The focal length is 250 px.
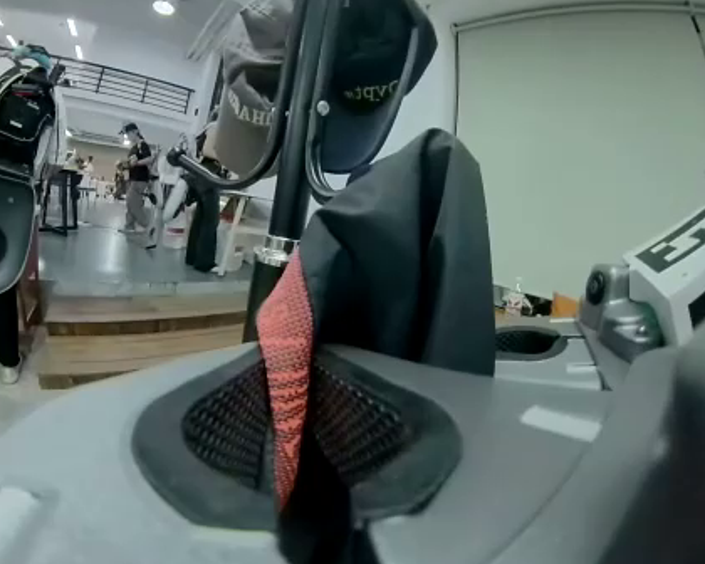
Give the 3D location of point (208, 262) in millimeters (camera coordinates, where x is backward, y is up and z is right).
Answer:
(-2001, 128, -1249)

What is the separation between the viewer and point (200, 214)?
1859mm

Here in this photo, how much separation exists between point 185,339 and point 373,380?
5.590 feet

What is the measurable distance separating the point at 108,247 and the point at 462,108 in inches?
132.20

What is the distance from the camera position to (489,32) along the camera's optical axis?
1.23 m

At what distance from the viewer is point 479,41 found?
129.7 centimetres

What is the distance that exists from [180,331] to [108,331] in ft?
1.49

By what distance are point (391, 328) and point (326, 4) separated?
0.26 metres

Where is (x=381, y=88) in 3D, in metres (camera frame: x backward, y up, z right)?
(-0.217, 0.196, 0.040)

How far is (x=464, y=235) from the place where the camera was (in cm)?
11.0

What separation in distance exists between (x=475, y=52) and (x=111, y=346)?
3.06 meters

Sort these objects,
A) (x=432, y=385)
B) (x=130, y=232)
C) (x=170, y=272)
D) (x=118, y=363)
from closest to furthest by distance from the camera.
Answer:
(x=432, y=385) → (x=118, y=363) → (x=170, y=272) → (x=130, y=232)

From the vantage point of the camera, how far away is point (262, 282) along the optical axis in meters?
0.20

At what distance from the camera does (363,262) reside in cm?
10.2

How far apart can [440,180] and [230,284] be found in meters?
2.14

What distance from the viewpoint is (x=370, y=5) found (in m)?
0.15

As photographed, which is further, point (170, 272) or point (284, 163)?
point (170, 272)

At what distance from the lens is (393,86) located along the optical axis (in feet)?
0.69

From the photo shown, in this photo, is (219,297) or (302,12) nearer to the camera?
(302,12)

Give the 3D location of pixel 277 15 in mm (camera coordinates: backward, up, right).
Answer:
(-159, 266, -62)

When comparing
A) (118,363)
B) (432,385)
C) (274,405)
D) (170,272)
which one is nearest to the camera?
(432,385)

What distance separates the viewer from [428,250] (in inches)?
4.40

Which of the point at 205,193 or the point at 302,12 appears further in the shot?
the point at 205,193
